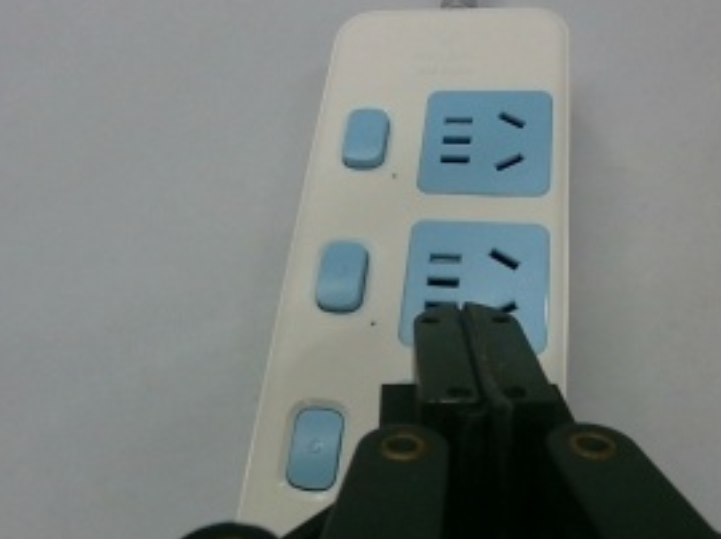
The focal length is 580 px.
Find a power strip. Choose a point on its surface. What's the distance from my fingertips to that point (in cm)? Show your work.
Where the fingertips would meet: at (466, 345), depth ≈ 11.2 cm
Power strip: at (431, 225), depth ≈ 14.7 cm
Forward = object depth - fingertip depth = 14.7 - 11.2 = 3.5 cm
Right of the fingertips ≈ -0.6 cm
Down from the fingertips ≈ -2.8 cm
Straight-line distance = √(forward² + right² + down²) = √(3.5² + (-0.6)² + (-2.8)²) = 4.5 cm
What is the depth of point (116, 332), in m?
0.180
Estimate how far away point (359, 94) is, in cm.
16.6
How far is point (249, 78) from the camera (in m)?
0.213
